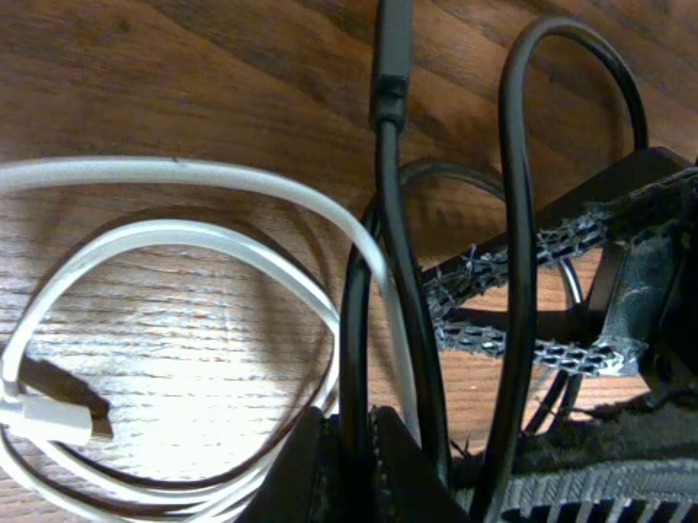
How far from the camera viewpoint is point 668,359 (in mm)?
124

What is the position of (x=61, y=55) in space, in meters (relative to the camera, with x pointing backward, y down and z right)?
(-0.097, -0.043, -0.059)

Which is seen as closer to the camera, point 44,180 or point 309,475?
point 309,475

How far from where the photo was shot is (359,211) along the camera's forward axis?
0.443 ft

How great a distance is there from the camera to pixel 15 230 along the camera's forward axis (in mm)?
103

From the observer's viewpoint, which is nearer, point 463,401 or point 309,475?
point 309,475

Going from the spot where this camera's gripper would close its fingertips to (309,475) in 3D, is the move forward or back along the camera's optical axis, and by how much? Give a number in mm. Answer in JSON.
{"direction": "back", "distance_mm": 33}

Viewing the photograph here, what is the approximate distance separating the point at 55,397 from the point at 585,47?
0.592 feet

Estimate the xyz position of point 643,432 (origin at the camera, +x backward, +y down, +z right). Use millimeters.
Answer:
(-76, 28, 48)

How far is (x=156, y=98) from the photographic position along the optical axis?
0.11m

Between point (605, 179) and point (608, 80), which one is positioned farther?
point (608, 80)

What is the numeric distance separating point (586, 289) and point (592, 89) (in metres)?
0.07

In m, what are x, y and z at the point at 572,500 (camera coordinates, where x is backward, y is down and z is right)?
(-0.083, 0.042, 0.040)

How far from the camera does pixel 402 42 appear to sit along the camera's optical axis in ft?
0.38

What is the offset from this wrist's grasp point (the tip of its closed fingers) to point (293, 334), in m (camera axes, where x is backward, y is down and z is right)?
(-0.044, -0.012, -0.015)

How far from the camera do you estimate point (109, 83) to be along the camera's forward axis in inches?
4.00

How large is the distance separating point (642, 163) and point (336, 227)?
0.08m

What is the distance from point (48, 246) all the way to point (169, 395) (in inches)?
1.99

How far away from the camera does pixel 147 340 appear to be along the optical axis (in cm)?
12.3

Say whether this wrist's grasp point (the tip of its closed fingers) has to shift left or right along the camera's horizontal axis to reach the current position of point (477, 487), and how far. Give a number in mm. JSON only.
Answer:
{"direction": "right", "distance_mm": 23}

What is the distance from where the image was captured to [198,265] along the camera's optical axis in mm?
122

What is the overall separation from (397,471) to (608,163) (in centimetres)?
14.9

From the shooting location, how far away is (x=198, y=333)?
128mm

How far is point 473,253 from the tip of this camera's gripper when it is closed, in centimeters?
5.4

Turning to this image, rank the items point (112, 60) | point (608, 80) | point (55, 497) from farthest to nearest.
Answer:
1. point (608, 80)
2. point (55, 497)
3. point (112, 60)

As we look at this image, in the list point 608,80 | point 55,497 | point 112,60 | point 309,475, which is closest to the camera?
point 309,475
